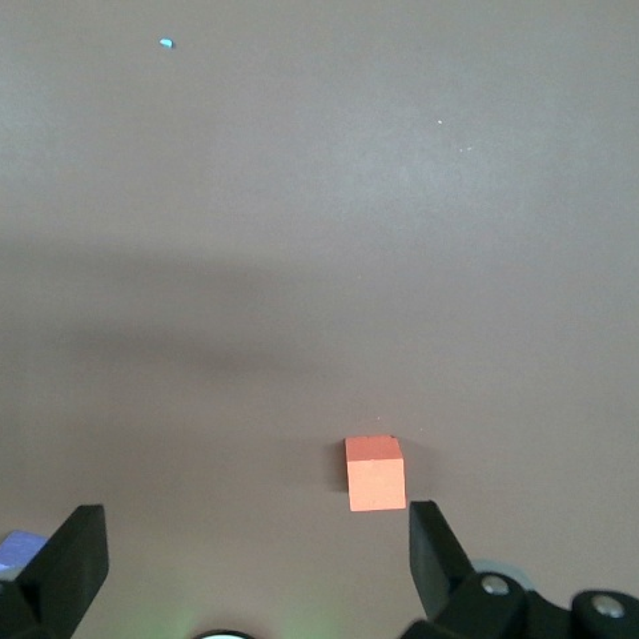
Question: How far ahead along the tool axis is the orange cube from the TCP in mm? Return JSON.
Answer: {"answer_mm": 377}

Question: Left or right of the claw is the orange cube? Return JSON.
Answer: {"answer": "right"}

